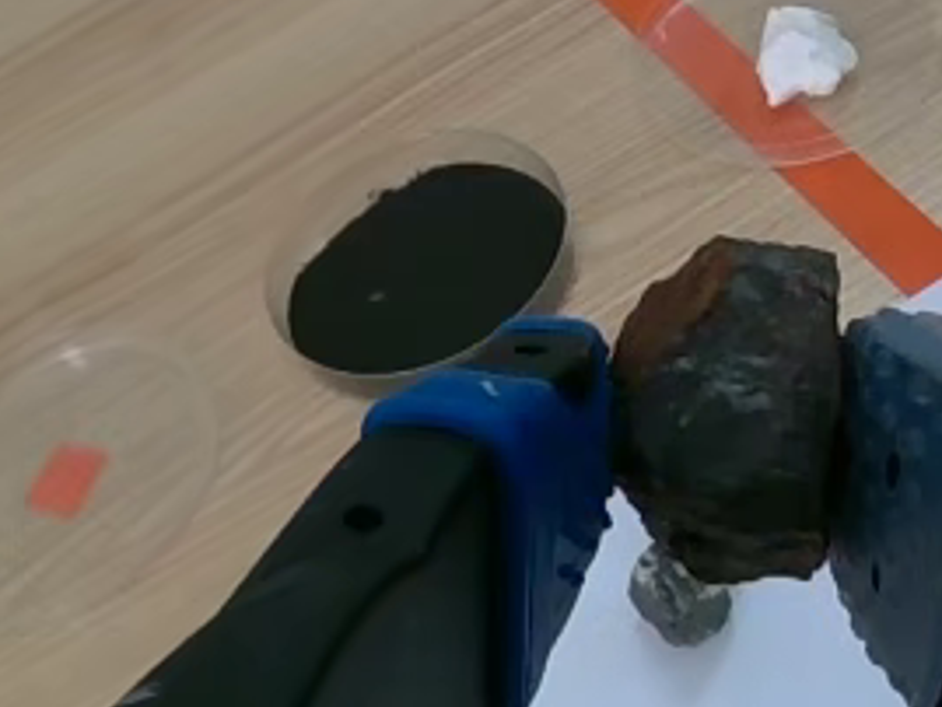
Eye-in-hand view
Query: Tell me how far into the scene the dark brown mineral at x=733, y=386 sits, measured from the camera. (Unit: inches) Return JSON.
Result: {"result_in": 5.4}
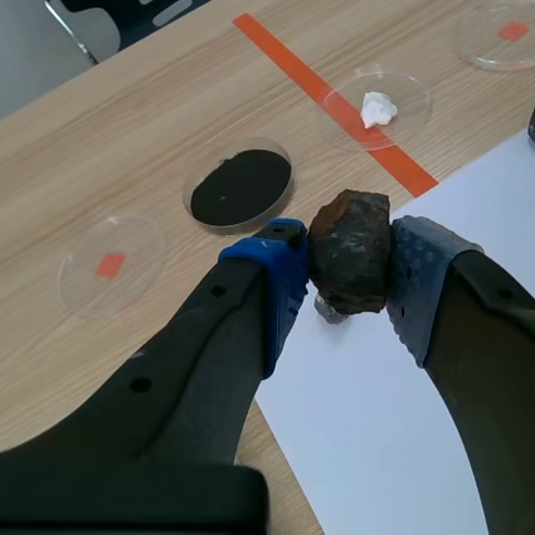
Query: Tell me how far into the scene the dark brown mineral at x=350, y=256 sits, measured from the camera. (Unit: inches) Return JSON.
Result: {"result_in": 5.3}
